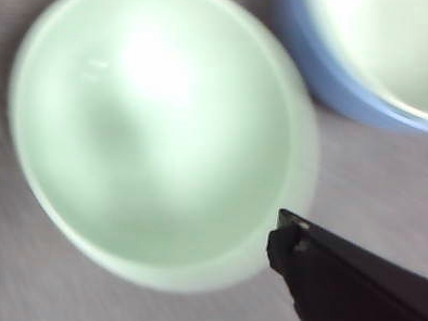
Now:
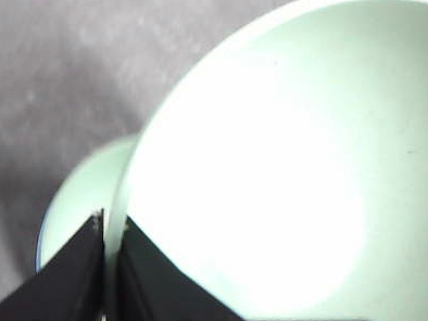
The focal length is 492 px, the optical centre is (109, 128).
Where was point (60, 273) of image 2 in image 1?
on the gripper
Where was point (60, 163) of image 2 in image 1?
out of view
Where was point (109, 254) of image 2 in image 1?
on the gripper
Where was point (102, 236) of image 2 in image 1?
on the gripper
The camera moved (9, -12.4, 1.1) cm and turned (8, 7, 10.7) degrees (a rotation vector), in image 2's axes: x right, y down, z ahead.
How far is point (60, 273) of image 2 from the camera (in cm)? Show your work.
Same point in image 1: it moves with the camera, so can't triangulate
Depth ~ 9.5 cm
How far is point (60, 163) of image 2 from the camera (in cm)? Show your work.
Same point in image 1: out of view, so can't triangulate
Depth ~ 35.3 cm
